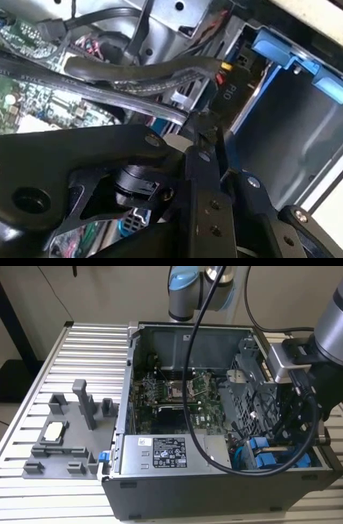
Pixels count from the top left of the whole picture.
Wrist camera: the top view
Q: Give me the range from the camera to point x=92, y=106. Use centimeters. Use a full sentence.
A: Looking through the camera, point x=92, y=106 is about 30.6 cm away.
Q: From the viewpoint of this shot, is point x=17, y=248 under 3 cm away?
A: nope
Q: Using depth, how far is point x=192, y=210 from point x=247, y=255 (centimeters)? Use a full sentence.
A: The real-world distance between point x=192, y=210 and point x=247, y=255 is approximately 1.9 cm.
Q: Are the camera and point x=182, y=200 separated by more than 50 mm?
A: yep
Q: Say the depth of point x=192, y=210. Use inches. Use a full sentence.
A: The camera sees point x=192, y=210 at a depth of 3.3 in.
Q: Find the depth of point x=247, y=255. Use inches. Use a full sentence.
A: Looking through the camera, point x=247, y=255 is about 3.4 in away.
